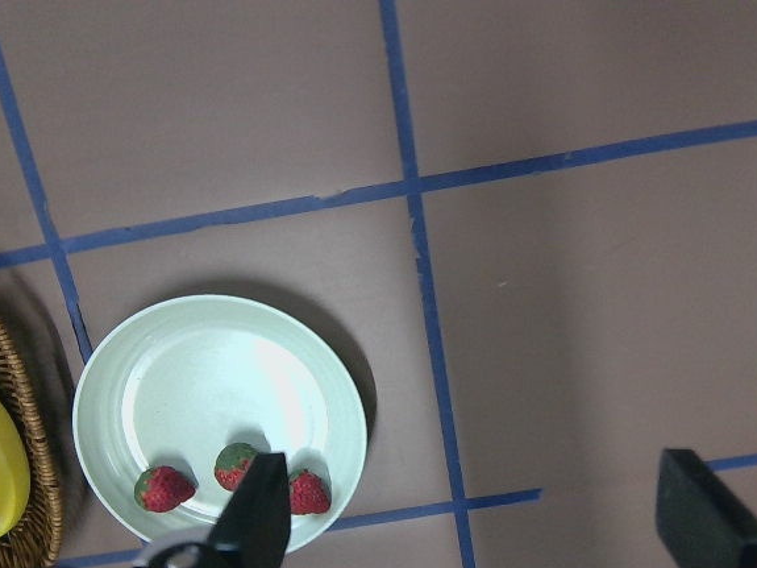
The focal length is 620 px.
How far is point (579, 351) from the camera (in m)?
0.425
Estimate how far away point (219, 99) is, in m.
0.377
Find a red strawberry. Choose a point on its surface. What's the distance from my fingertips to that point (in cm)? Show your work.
Where the fingertips would meet: at (472, 463), depth ≈ 15.9 cm
Red strawberry: at (161, 488), depth ≈ 42.0 cm
Forward = object depth − fingertip depth = 42.0 − 15.9 = 26.1 cm
Right of the fingertips ≈ -19.4 cm
Down from the fingertips ≈ 8.0 cm
Straight-line distance = √(forward² + right² + down²) = √(26.1² + (-19.4)² + 8.0²) = 33.5 cm
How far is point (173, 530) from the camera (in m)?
0.439
